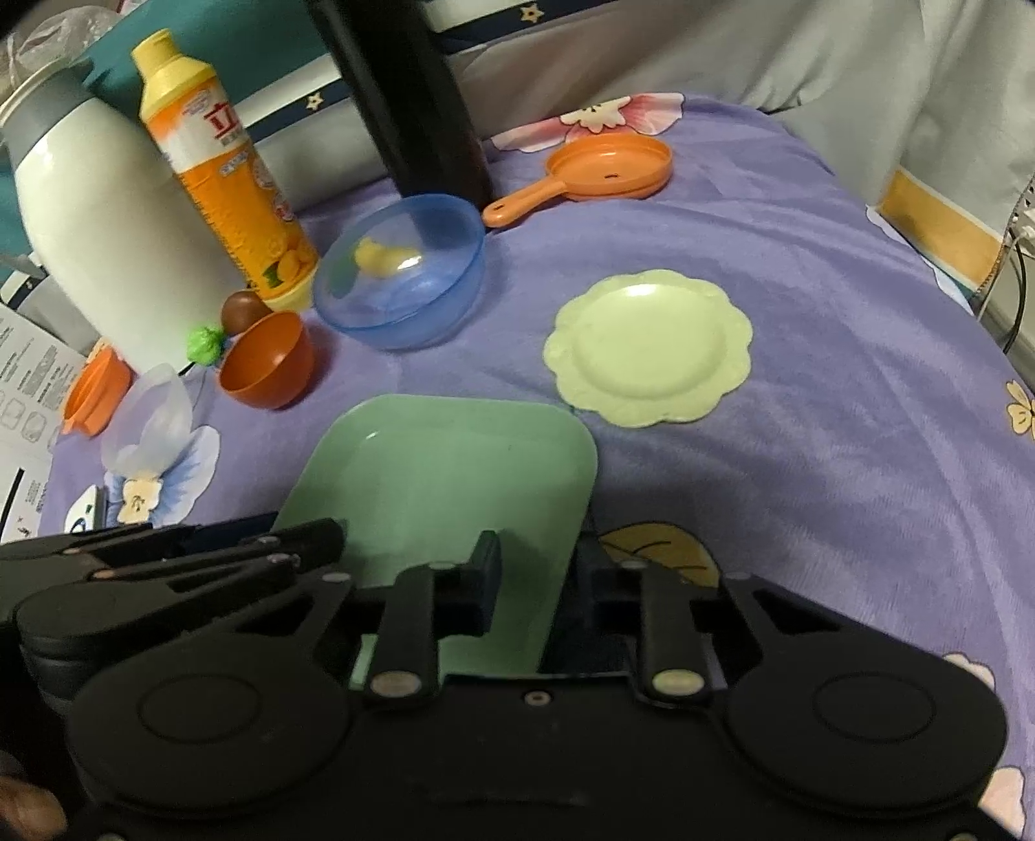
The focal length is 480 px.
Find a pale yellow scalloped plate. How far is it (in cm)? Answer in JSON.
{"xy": [652, 345], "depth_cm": 22.0}
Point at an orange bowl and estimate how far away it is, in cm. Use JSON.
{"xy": [264, 378], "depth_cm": 23.4}
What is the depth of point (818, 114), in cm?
32.1
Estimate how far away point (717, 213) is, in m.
0.267
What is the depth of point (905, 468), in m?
0.158
